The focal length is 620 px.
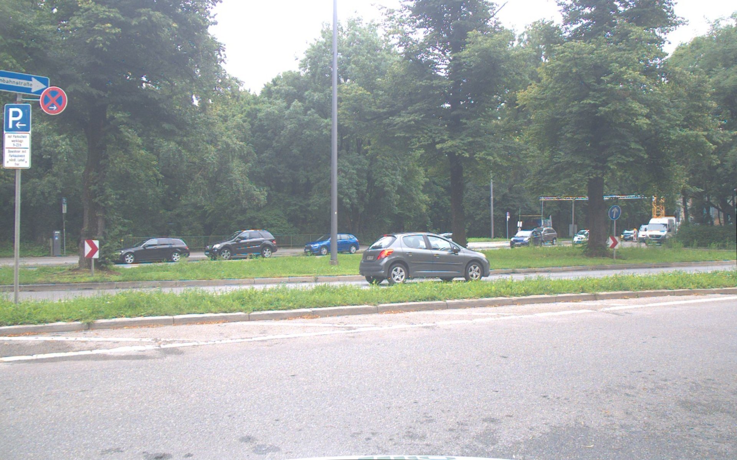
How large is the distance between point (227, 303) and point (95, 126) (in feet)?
36.8

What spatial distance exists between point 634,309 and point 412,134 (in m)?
16.5

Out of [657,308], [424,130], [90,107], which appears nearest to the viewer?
[657,308]

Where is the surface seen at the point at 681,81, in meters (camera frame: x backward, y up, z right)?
(-28.47, 6.37, 14.08)

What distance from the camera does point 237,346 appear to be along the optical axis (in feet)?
26.2

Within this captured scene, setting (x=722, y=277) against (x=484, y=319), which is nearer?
(x=484, y=319)

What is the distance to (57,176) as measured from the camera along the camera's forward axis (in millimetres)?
40137

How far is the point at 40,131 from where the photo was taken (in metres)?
34.8

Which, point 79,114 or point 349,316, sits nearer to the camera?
point 349,316

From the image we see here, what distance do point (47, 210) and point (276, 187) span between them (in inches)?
797

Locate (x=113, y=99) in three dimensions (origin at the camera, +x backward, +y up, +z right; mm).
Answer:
(-18422, 3606, -7774)

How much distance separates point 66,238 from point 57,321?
37551 mm

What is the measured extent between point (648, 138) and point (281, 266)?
17697 mm

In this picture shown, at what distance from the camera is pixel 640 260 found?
26.5 m

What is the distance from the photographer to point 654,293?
13.6 metres

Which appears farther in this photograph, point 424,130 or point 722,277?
point 424,130

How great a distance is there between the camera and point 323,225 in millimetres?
55152

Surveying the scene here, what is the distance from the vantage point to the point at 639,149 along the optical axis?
27.6 metres

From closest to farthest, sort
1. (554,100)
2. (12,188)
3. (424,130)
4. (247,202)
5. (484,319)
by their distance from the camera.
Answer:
1. (484,319)
2. (424,130)
3. (554,100)
4. (12,188)
5. (247,202)

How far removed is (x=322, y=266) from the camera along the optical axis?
861 inches

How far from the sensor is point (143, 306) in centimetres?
985

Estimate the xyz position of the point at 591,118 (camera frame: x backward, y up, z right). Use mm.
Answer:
(-26802, 4443, 9391)

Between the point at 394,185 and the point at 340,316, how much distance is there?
4121 centimetres
